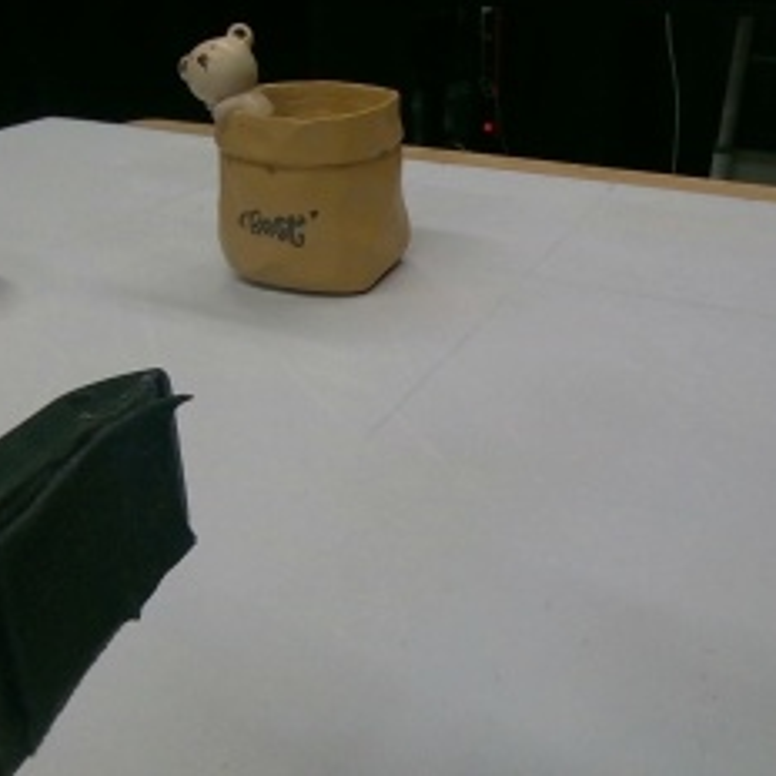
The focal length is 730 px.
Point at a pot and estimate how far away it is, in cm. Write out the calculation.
Pixel: (316, 188)
Opposite edges: (219, 162), (403, 154)
Size in the image = sqrt((403 - 219)**2 + (162 - 154)**2) = 184 px
Actual size ~ 7.6 cm
Distance from the camera = focal length * actual size / size in the image = 730 * 7.6 / 184 = 30.2 cm
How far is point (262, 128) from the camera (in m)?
0.283
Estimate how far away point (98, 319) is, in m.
0.304
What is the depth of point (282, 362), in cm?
27.2
